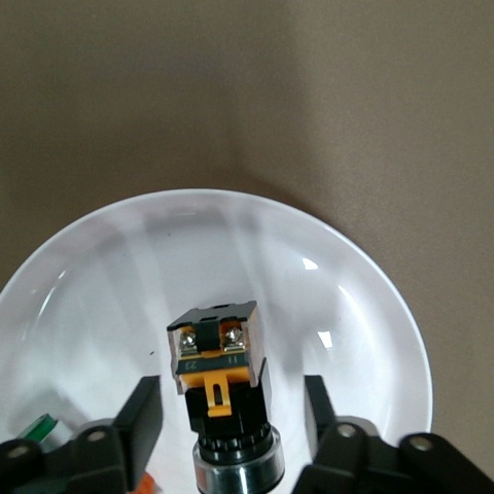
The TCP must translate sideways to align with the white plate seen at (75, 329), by 6.7 centimetres to the left.
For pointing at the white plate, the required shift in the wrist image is up.
